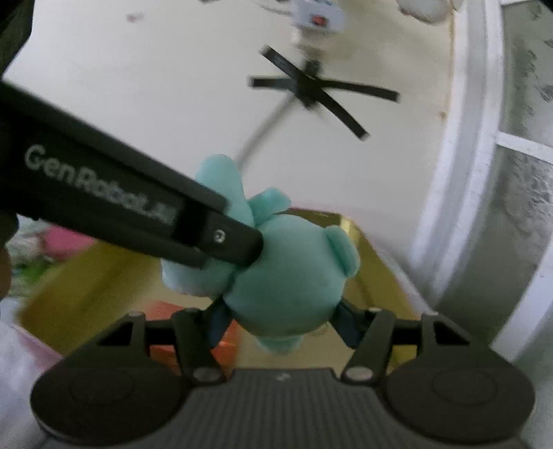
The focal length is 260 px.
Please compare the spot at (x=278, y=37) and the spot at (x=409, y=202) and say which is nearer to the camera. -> The spot at (x=278, y=37)
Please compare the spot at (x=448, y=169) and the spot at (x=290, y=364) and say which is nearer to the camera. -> The spot at (x=290, y=364)
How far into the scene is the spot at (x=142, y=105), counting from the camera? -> ~34.1 cm
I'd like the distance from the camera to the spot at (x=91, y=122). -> ~34.2 cm
